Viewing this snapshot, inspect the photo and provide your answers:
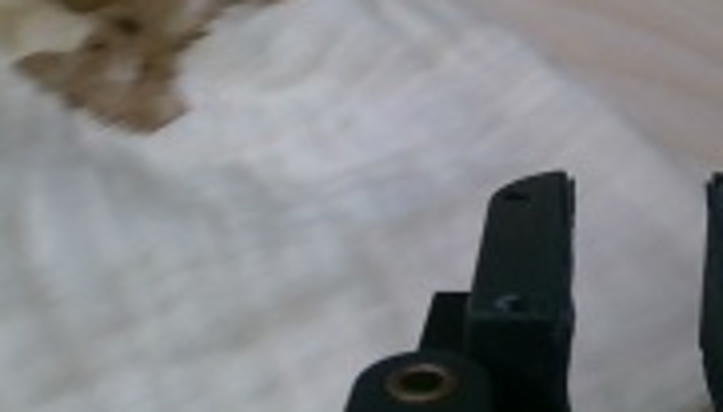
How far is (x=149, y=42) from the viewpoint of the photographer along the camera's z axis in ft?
0.62

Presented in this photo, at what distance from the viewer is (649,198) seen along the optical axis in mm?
151

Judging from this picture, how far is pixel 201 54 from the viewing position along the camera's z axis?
19.2 cm

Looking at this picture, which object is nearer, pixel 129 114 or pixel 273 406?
pixel 273 406

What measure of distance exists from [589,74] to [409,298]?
2.24 inches

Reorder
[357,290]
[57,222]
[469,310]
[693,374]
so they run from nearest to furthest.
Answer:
[469,310], [693,374], [357,290], [57,222]

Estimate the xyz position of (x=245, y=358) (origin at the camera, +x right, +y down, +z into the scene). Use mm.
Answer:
(-19, 26, 157)

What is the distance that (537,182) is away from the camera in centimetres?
9.7

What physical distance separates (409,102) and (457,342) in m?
0.10

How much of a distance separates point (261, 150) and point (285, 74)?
0.02 meters

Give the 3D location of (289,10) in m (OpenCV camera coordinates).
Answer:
(-0.015, -0.042, 0.192)

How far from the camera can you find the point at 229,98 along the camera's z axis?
185mm

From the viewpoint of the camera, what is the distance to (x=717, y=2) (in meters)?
0.17

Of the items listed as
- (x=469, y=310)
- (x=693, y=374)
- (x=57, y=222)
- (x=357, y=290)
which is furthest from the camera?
(x=57, y=222)

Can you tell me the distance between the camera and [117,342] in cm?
16.5

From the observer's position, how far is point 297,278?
16.2 cm

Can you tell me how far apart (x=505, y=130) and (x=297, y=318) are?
52 mm

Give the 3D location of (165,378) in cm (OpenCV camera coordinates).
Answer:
(-3.2, 2.9, 15.9)

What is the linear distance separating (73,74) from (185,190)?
0.04 metres

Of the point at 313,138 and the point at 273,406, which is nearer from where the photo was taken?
the point at 273,406

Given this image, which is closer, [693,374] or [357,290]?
[693,374]

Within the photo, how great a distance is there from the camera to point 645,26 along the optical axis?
0.17m

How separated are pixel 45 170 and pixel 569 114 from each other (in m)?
0.10
